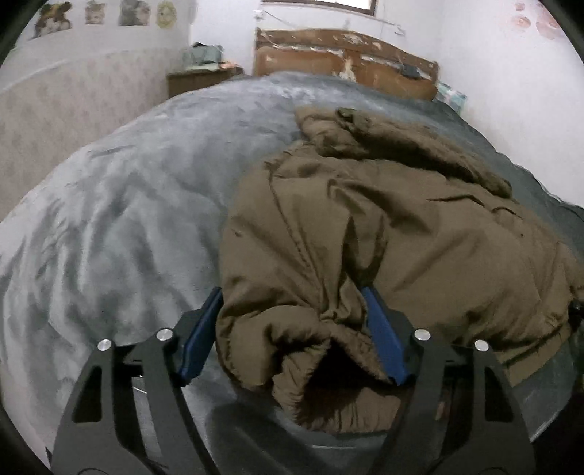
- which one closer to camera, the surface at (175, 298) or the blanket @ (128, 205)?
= surface at (175, 298)
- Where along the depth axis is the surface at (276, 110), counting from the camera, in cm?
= 55.1
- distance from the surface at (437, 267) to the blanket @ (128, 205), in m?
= 0.278
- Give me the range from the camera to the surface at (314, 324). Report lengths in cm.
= 9.0
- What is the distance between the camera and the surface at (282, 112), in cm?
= 53.4
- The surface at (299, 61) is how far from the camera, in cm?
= 156.1
